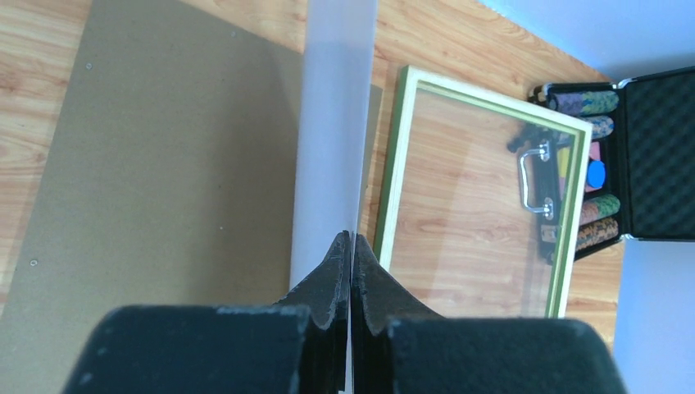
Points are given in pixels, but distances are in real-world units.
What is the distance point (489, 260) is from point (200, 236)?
42.2cm

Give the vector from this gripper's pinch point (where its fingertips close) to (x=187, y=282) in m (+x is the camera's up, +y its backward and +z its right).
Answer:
(-0.061, -0.186, -0.157)

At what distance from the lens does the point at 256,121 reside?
0.374 metres

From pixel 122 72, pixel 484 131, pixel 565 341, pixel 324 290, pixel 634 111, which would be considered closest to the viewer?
pixel 565 341

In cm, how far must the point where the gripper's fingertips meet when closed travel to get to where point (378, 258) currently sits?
28.9

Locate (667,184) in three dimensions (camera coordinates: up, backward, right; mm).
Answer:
(29, -630, 564)

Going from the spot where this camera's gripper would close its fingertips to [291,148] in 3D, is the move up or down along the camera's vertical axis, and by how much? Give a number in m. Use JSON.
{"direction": "up", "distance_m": 0.074}

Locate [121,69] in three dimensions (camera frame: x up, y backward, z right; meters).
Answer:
(0.117, -0.314, -0.208)

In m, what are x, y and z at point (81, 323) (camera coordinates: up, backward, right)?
(-0.104, -0.295, -0.229)

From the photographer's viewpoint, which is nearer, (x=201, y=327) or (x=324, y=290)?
(x=201, y=327)

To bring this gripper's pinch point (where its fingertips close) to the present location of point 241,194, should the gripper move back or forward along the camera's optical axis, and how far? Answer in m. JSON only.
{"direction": "forward", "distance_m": 0.215}

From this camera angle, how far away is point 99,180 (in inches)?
11.93

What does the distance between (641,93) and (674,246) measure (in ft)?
1.019

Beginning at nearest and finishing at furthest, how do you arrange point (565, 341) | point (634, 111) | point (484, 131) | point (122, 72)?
point (565, 341) < point (122, 72) < point (484, 131) < point (634, 111)

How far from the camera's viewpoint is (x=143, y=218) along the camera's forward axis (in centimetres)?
31.9

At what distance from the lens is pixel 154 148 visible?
325mm

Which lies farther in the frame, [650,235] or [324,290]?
[650,235]

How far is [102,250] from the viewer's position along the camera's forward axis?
303 millimetres

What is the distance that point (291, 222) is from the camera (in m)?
0.390

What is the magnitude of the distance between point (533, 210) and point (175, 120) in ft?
1.747

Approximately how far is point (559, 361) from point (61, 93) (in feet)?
1.305

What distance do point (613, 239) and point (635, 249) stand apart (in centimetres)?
14.2

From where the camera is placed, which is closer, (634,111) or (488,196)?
(488,196)

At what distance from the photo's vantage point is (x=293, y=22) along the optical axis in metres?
0.396

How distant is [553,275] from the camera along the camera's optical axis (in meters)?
0.564

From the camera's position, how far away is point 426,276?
0.495 m

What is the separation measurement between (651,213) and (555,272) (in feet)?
0.866
